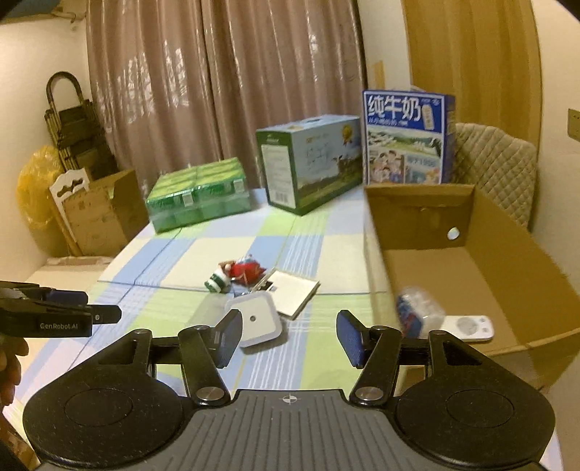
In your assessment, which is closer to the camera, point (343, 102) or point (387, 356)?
point (387, 356)

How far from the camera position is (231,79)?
130.2 cm

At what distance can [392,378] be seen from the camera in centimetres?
6.3

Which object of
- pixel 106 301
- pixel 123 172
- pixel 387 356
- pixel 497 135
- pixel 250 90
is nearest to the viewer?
pixel 387 356

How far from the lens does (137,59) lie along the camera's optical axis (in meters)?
1.23

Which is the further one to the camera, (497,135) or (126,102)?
(126,102)

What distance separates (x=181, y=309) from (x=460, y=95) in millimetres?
862

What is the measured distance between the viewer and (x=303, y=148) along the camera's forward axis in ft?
1.85

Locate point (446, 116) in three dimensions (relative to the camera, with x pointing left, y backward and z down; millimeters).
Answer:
(-342, -466, -294)

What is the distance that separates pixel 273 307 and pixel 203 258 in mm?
253

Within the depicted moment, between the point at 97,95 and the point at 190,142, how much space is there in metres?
0.96

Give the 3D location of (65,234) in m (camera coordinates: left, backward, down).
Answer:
(1.250, -1.129, -0.095)

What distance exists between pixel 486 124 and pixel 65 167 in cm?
212.1

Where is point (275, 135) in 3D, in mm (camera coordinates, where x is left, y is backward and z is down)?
(32, -561, -257)

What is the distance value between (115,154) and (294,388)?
82.72 inches

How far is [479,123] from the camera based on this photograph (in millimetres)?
588

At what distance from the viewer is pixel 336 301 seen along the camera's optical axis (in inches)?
15.56

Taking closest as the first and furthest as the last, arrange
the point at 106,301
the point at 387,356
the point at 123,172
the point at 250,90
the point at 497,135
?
the point at 387,356, the point at 106,301, the point at 497,135, the point at 123,172, the point at 250,90

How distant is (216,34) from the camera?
1.12 meters

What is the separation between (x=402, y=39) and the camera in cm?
54.3

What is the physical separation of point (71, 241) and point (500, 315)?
1761 millimetres

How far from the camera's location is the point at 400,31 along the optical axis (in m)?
0.53

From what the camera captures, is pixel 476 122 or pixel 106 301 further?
pixel 476 122
